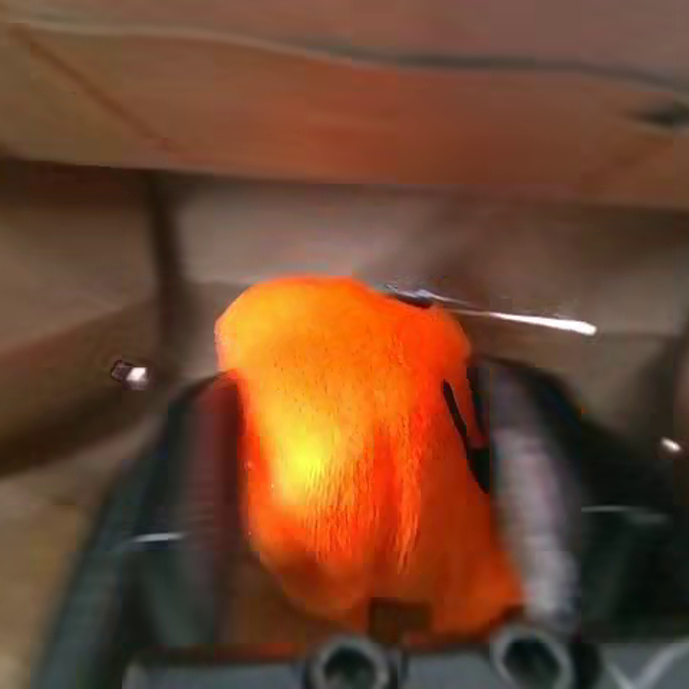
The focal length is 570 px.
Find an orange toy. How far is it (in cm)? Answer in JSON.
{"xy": [368, 505], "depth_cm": 8.7}
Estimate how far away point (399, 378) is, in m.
0.097
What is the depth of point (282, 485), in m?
0.092
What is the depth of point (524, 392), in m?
0.095
